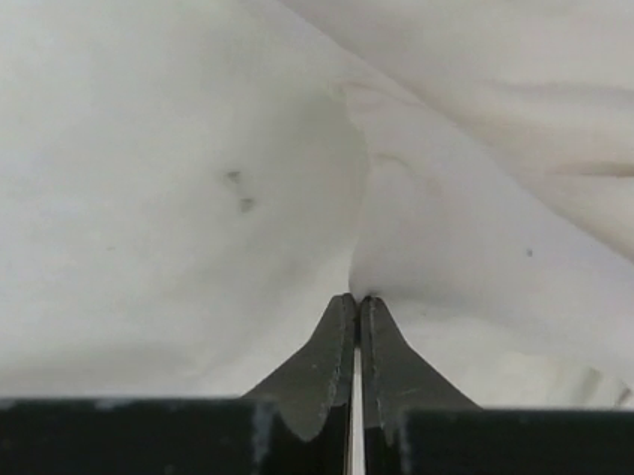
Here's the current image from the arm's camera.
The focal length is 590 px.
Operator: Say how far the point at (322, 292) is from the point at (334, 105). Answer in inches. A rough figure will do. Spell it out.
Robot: Three inches
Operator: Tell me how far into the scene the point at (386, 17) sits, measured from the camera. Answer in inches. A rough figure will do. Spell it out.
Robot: Seven inches
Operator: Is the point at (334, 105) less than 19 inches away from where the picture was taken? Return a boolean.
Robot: True
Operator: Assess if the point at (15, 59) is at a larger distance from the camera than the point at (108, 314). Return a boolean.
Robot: False
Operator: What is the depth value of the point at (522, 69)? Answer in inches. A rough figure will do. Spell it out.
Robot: Eight inches
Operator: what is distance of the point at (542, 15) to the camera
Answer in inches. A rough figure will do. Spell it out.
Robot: Eight inches
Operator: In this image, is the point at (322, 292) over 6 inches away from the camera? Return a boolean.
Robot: True
